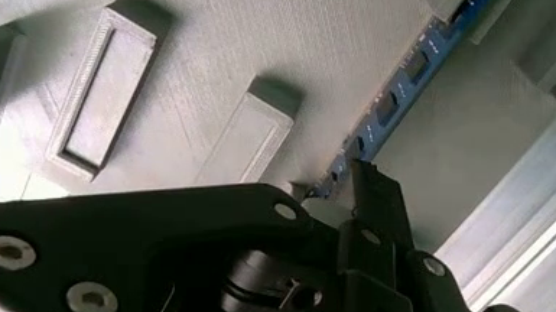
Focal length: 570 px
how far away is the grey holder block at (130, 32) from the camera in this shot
approximately 17 centimeters

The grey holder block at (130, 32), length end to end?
approximately 6 centimeters

